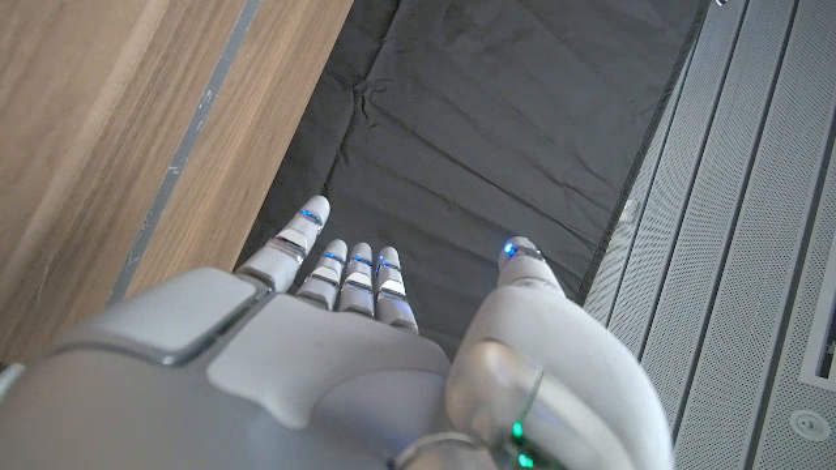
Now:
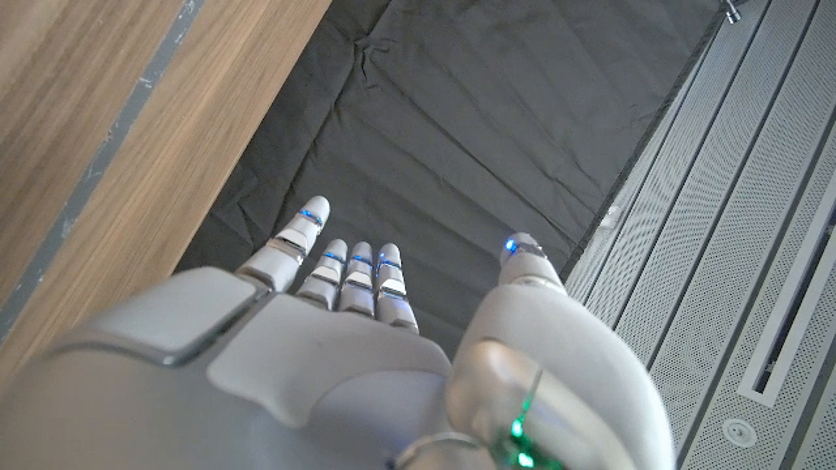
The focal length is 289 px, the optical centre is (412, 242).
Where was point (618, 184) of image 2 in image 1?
[630, 179]
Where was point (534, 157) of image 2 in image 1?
[541, 166]
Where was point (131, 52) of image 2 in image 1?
[161, 148]
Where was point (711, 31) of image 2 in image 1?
[700, 17]
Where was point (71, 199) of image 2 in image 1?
[115, 287]
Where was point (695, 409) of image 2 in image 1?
[755, 403]
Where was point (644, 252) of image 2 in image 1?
[668, 246]
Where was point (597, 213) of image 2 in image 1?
[613, 212]
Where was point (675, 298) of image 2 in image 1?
[710, 290]
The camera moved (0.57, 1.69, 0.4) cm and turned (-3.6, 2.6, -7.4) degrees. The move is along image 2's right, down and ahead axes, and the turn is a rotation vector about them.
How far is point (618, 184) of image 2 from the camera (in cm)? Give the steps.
In image 1: (630, 179)
Lens distortion: small
Without the rotation = (630, 179) rotated by (3.6, -2.6, 7.4) degrees = (620, 190)
Disparity in y = 190 − 184 = 6 px, too small to triangulate
Depth ≈ 84.3 cm
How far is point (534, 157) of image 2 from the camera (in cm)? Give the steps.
In image 1: (541, 166)
Lens distortion: small
Without the rotation = (541, 166) rotated by (3.6, -2.6, 7.4) degrees = (537, 165)
Disparity in y = 165 − 157 = 8 px, too small to triangulate
Depth ≈ 76.3 cm
